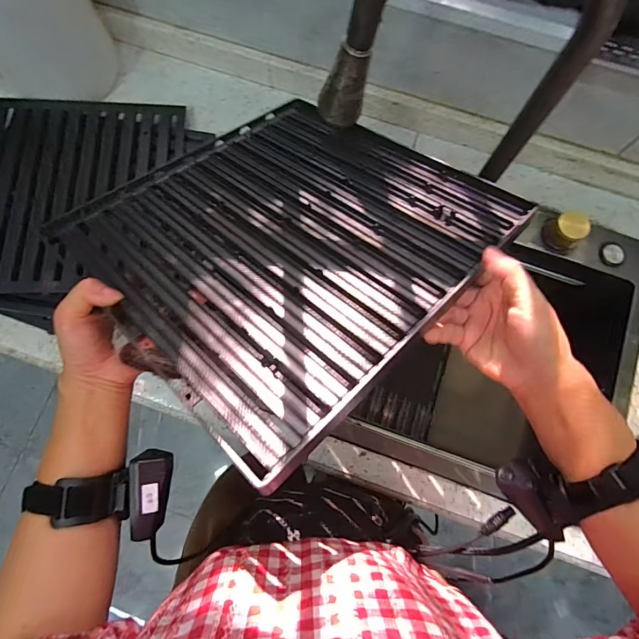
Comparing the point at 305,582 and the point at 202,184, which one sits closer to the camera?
the point at 305,582

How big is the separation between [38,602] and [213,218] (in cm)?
34.4

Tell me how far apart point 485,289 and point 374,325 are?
0.401ft

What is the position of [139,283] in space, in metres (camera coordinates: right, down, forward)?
(-0.161, -0.032, 0.337)

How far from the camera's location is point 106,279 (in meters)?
0.343

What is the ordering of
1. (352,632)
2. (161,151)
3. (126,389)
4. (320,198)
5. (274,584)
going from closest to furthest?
(352,632)
(274,584)
(126,389)
(320,198)
(161,151)

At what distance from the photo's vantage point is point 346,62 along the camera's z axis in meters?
0.378

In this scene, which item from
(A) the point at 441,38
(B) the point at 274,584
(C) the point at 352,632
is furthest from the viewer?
(A) the point at 441,38

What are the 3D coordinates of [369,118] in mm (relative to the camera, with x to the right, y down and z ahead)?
(87, -351, 659)

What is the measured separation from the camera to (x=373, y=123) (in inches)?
26.03

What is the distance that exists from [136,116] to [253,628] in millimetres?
712

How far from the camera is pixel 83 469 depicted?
0.311m

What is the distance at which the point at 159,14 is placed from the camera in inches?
24.51

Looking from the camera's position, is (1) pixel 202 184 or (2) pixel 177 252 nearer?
(2) pixel 177 252

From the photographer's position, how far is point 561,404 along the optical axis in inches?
11.52

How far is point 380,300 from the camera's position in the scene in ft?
1.027

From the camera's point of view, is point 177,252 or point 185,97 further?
point 185,97

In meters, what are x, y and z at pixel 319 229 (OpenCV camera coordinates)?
(0.000, -0.087, 0.364)

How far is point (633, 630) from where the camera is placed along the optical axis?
29.0 centimetres

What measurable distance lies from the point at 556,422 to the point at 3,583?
1.450 feet

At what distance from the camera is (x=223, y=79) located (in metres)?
0.675

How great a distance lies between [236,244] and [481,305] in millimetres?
233

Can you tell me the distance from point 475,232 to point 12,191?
655 mm
